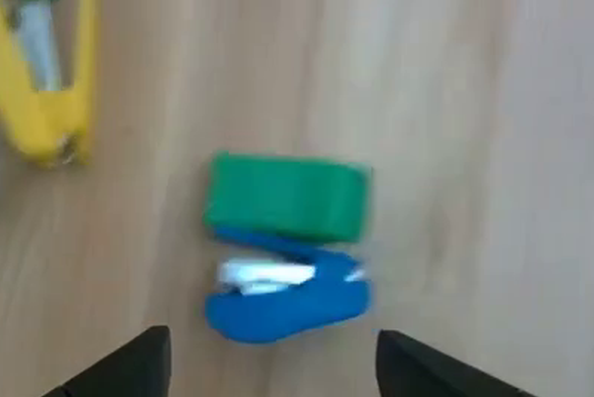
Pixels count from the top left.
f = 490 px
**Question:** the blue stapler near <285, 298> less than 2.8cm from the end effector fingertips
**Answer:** Yes.

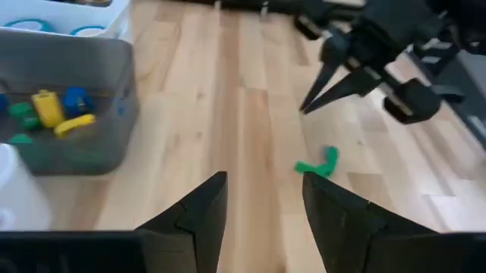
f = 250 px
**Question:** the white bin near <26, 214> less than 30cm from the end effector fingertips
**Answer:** Yes.

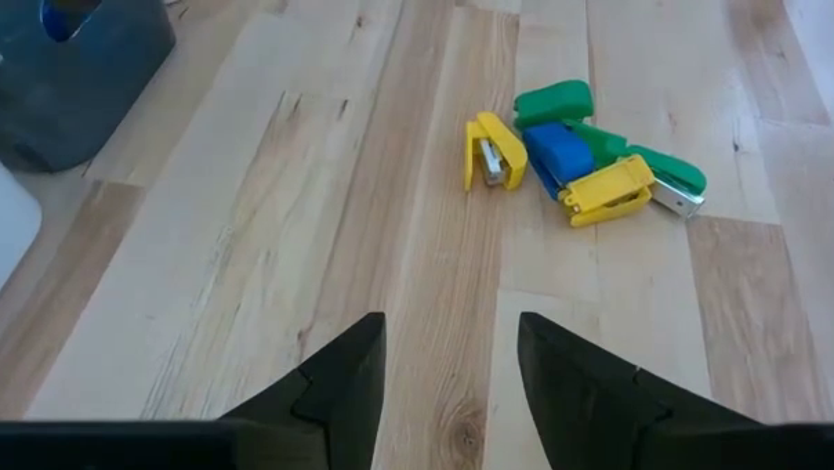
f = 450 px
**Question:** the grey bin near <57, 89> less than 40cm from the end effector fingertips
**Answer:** Yes.

